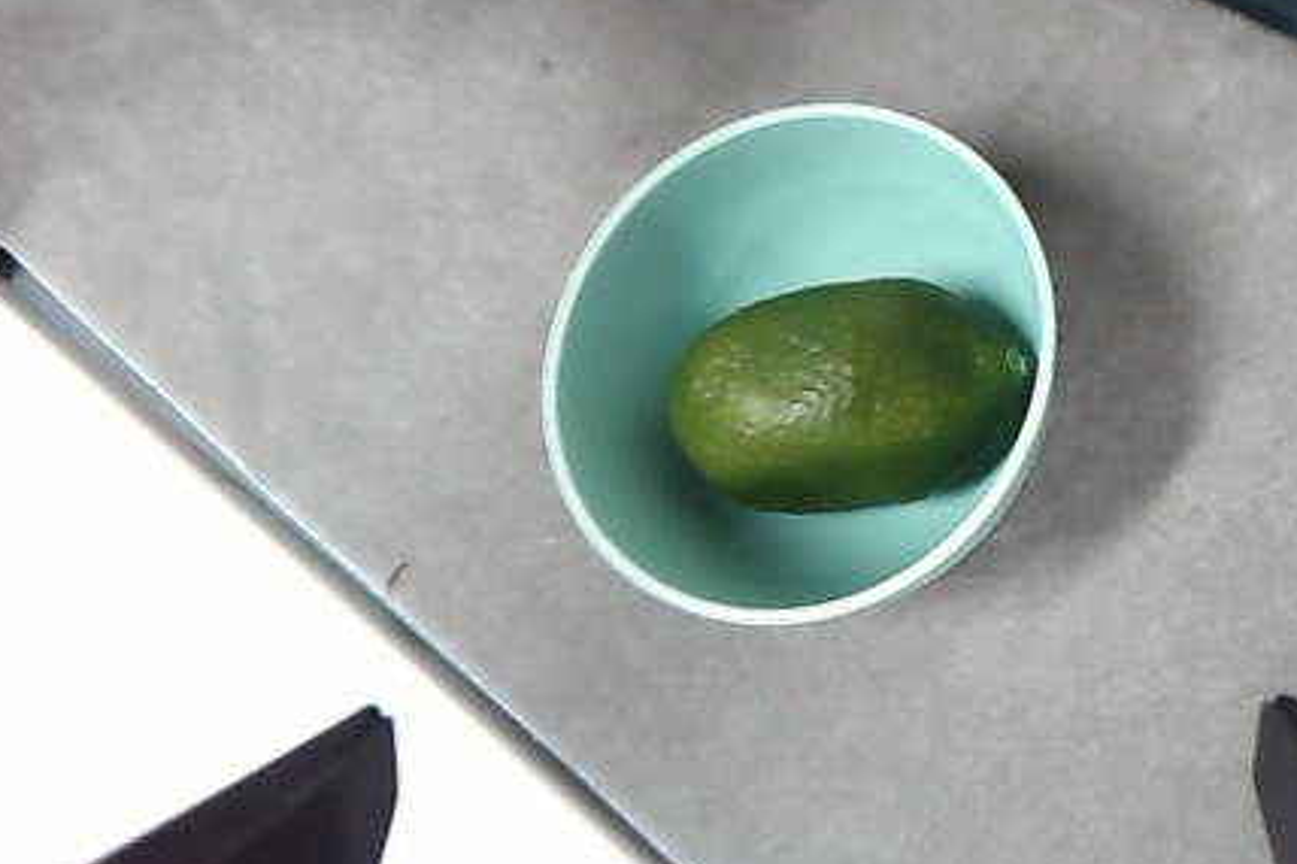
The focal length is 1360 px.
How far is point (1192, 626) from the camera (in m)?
0.31
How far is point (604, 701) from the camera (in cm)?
35.3
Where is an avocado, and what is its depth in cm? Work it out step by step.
Pixel: (843, 395)
Endpoints: (668, 419), (1034, 373)
Apparent span = sqrt((1034 - 668)^2 + (419 - 373)^2) = 369 px
Physical span: about 8.4 cm
Depth = focal length * physical span / apparent span = 1360 * 8.4 / 369 = 31.0 cm
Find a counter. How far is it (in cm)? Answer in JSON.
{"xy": [289, 59], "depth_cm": 45.4}
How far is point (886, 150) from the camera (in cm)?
31.6
